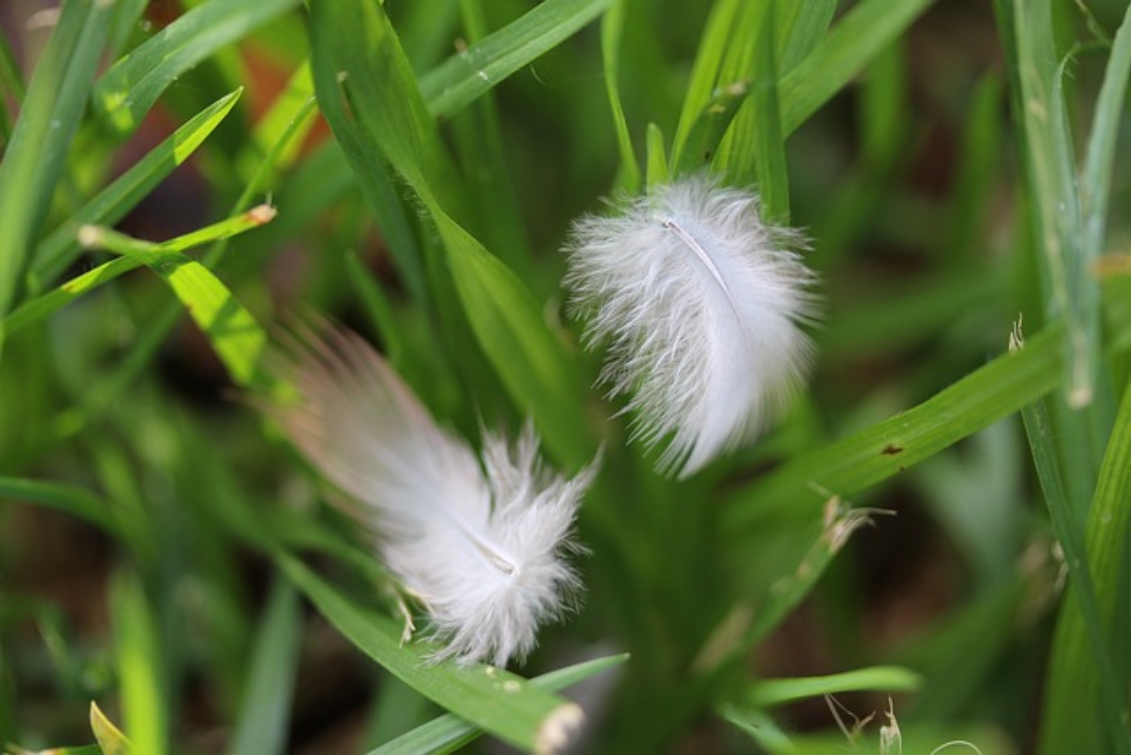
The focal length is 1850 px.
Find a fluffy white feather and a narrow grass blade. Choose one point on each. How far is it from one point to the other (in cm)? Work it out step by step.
Fluffy white feather: pixel (435, 497), depth ≈ 19.4 cm
Narrow grass blade: pixel (900, 437), depth ≈ 17.3 cm
Offset in the image plane ≈ 4.5 cm
Depth offset = 19.4 − 17.3 = 2.1 cm
Distance = √(offset in the image plane² + depth offset²) = √(4.5² + 2.1²) = 5.0 cm
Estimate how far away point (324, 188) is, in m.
0.206
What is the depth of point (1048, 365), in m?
0.159
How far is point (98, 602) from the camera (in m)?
0.247
